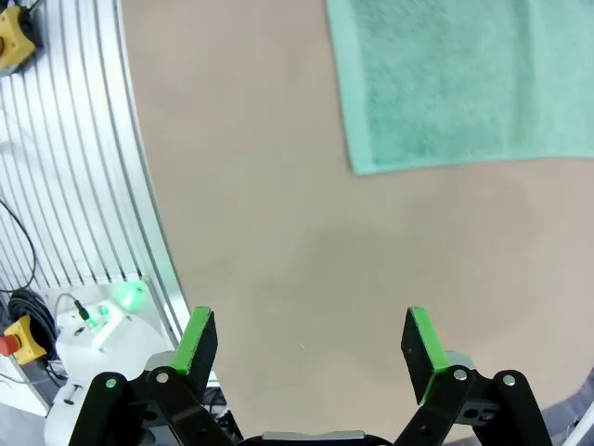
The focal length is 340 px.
### Is the point at (x=278, y=285) nearer the camera than the green towel near (x=464, y=80), or is it the reverse? Tell me briefly.
The green towel near (x=464, y=80), it seems.

### what depth is the point at (x=295, y=293) at
Answer in a sentence.
It's about 12.0 in away.

### Report the depth value at the point at (x=251, y=219). Tell me briefly.
About 10.8 in from the camera.

### Depth-wise, which is further back, the point at (x=35, y=294) or the point at (x=452, y=209)? Answer in a sentence.
That's the point at (x=35, y=294).

### How much distance separates the camera from the point at (x=238, y=147)? Tell me briefly.
Close to 9.9 in.

### i need the depth for the point at (x=148, y=13)
Tell me briefly.
Approximately 8.1 in.

### If you measured straight from the green towel near (x=464, y=80) to the point at (x=238, y=147) with a ruler, what would you get? Tell me briefly.
Approximately 7.4 in.

